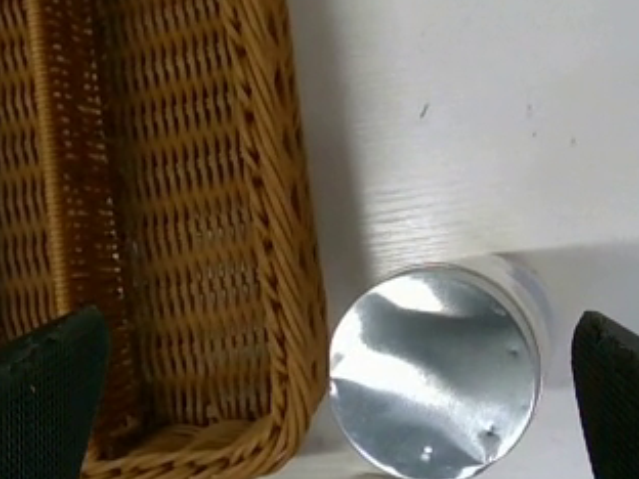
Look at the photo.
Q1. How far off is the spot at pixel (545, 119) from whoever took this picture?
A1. 0.344 m

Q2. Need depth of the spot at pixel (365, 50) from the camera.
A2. 0.370 m

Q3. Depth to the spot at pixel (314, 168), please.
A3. 0.378 m

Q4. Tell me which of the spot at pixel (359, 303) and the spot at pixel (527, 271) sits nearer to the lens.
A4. The spot at pixel (359, 303)

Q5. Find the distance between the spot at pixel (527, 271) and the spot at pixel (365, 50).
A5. 0.125 m

